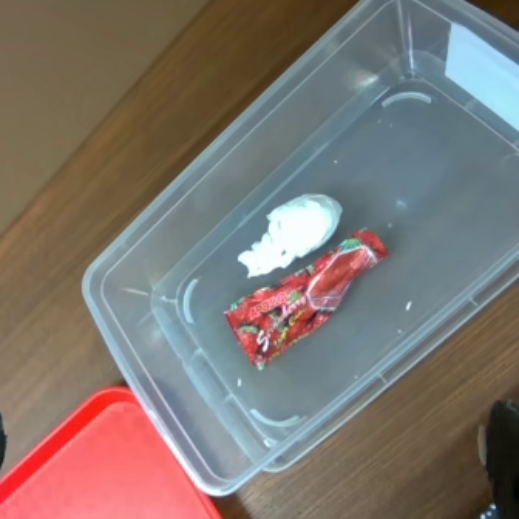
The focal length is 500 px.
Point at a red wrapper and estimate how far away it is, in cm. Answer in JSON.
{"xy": [286, 309], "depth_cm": 39.4}
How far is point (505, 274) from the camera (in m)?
0.353
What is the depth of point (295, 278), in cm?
39.4
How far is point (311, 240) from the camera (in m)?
0.387
